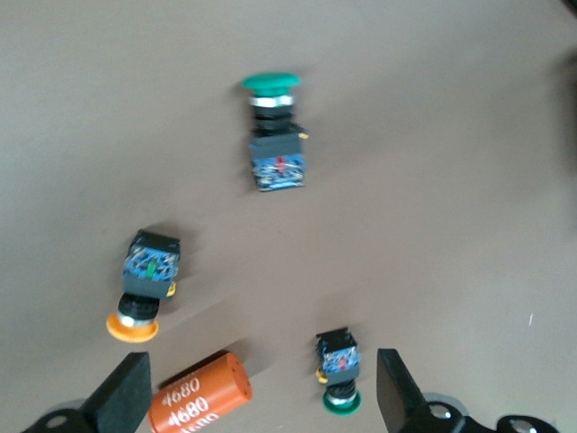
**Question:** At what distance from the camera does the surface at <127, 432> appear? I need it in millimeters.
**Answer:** 129 millimeters or so.

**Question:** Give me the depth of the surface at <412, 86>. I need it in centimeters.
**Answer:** Depth: 30 centimeters.

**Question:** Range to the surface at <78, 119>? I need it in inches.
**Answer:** It's 10 inches away.

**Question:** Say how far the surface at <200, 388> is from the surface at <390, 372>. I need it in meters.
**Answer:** Around 0.24 meters, point to point.

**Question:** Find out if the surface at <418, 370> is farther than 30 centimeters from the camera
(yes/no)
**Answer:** yes

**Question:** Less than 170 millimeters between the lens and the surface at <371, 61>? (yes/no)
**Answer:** no

